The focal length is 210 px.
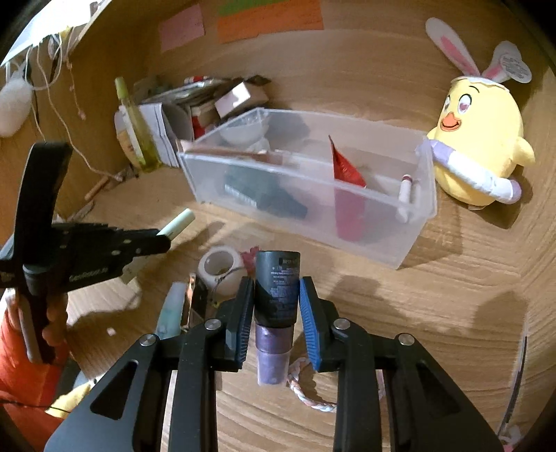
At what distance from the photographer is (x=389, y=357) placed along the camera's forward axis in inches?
2.42

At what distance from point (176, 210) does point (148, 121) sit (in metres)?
0.212

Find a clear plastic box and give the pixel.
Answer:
(295, 222)

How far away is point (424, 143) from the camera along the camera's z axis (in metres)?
0.197

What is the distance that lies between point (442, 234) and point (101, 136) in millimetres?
667

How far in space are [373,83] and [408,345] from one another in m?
0.366

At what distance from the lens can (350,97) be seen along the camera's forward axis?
30.0cm

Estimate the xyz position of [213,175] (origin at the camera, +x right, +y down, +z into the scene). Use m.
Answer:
(-0.065, -0.059, 0.218)

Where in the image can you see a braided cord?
(302, 395)

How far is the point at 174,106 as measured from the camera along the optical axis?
0.295m

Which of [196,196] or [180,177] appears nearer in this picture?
[196,196]

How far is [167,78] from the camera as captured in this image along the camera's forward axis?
39.4 centimetres

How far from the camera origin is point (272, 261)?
0.110m

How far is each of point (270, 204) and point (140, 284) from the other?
16.3cm

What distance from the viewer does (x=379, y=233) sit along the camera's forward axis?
5.96 inches

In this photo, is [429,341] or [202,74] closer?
[429,341]

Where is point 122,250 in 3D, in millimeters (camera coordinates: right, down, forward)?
(-123, 16, 142)

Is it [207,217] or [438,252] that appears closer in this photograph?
[438,252]

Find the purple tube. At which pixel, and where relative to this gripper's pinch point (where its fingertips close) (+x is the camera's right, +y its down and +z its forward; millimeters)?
(278,274), offset (1, -14, -22)

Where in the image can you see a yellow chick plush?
(479, 138)

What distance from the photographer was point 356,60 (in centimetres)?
24.5
